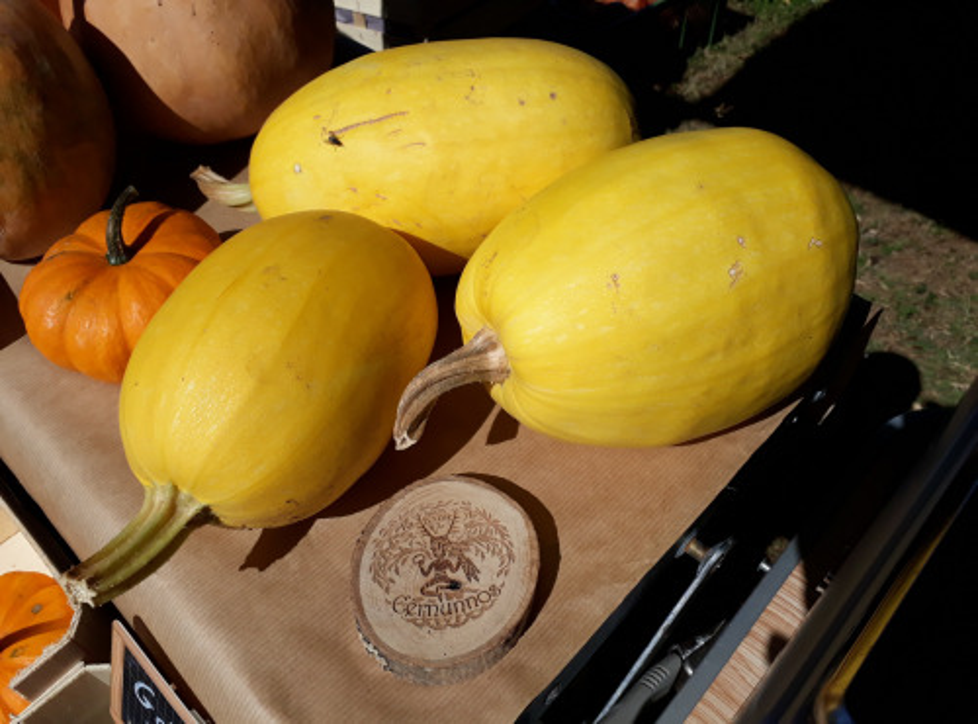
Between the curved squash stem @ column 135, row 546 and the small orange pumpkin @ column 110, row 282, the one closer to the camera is the curved squash stem.
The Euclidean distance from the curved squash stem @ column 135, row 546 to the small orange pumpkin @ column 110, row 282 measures 0.18 meters.
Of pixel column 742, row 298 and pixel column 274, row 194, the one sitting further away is pixel column 274, row 194.
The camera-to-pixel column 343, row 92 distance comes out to 0.49 meters.
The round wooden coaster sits 0.43 meters from the camera.
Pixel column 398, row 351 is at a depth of 0.45 meters.
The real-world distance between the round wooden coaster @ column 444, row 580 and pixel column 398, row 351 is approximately 0.11 meters.
